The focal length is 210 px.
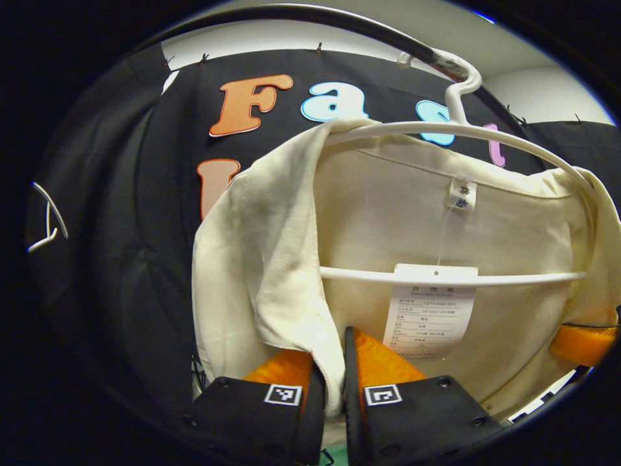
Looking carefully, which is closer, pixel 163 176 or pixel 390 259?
pixel 390 259

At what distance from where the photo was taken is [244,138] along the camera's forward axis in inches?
22.87

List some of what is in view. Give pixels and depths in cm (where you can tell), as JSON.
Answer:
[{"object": "white hanger", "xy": [460, 133]}, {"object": "shirt", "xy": [389, 226], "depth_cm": 11.2}]

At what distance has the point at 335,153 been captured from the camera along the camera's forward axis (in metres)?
0.112

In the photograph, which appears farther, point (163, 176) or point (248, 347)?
point (163, 176)

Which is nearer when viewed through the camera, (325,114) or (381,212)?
(381,212)

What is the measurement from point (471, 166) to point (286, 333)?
0.146 meters

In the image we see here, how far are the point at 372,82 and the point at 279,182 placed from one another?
32.96 inches

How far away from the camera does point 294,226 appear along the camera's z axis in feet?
0.324

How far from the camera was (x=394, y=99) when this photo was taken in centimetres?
58.7

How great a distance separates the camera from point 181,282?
66.8 cm

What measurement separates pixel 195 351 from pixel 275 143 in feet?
3.282

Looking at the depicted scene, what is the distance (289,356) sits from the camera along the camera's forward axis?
96 millimetres

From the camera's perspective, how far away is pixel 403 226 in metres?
0.109

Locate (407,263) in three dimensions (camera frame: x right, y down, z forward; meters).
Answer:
(0.057, 0.021, 0.110)

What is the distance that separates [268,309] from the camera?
0.094 meters

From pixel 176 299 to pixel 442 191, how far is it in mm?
872

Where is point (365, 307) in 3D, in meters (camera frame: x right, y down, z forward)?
(0.035, 0.055, 0.123)
